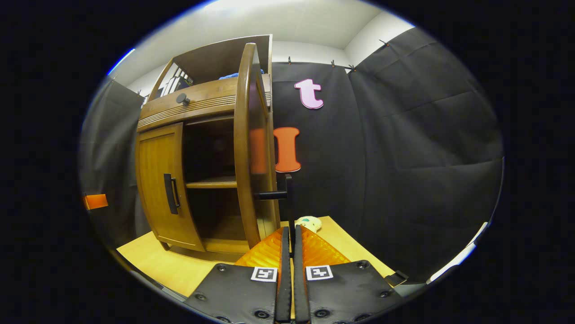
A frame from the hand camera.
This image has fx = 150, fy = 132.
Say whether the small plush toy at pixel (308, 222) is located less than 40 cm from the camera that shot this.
No.

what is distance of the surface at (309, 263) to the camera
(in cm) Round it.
7 cm.

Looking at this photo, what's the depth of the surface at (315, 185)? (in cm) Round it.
101 cm.

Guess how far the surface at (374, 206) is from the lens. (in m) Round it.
0.84 m.

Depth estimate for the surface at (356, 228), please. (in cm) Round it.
95 cm.

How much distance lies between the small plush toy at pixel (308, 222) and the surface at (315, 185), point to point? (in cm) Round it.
34 cm.

